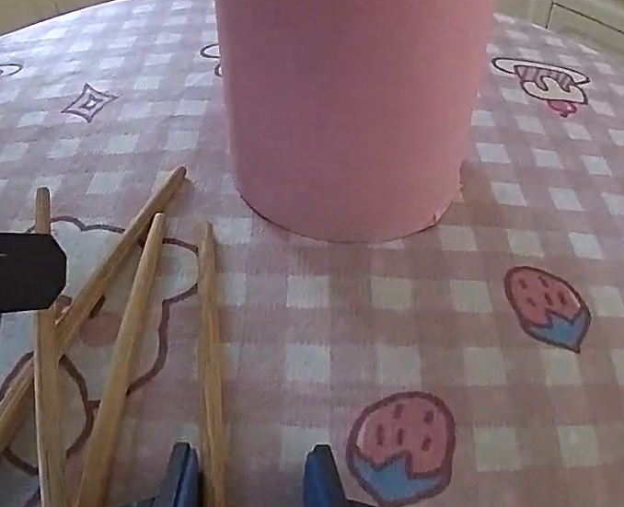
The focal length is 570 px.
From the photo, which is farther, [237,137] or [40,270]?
[237,137]

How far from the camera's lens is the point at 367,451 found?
128mm

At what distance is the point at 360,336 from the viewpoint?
5.93 inches

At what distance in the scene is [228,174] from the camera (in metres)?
0.196

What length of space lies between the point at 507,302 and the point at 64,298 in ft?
0.427

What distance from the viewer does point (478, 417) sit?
0.442 ft

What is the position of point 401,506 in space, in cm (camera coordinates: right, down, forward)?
(2.1, 5.6, 11.8)

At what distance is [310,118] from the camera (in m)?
0.147

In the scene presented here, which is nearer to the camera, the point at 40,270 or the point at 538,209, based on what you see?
the point at 40,270

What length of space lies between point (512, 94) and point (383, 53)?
14.2cm

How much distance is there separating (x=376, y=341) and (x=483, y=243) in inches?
2.14

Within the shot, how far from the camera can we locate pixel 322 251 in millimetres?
172

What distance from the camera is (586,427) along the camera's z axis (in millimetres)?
133

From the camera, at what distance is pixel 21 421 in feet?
0.414

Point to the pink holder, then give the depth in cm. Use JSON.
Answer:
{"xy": [357, 43], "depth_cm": 12.8}

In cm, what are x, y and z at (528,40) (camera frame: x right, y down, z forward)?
(12.4, -12.2, 29.2)

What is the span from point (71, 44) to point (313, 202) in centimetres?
19.6

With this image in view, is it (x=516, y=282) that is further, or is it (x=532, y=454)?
(x=516, y=282)
